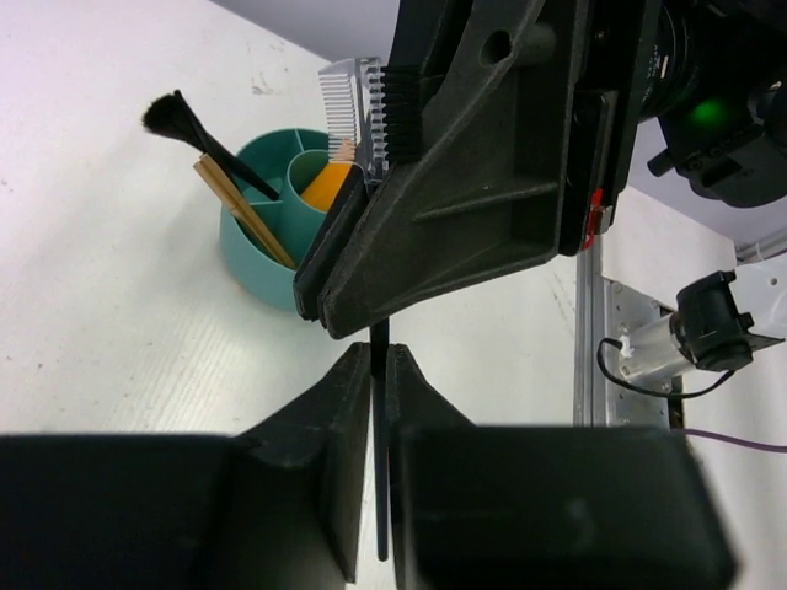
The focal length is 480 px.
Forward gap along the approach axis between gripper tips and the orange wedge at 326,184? 23.7 cm forward.
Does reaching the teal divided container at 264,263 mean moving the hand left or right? Going by the photo, left.
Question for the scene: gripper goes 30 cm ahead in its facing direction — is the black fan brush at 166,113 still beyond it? No.
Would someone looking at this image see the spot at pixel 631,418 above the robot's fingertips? No.
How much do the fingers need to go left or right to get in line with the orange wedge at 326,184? About 5.1 cm left.
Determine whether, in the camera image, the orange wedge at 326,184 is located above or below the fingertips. The orange wedge at 326,184 appears above the fingertips in the camera image.
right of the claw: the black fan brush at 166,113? No.
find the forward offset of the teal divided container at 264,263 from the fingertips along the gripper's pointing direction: That'd be 16.6 cm.
